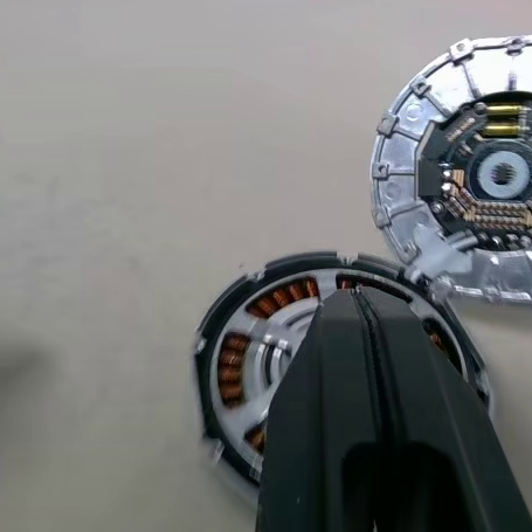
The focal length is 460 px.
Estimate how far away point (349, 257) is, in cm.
17.8
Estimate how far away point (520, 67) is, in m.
0.152
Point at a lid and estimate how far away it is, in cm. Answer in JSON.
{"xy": [520, 170], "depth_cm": 15.8}
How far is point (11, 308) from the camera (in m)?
0.183
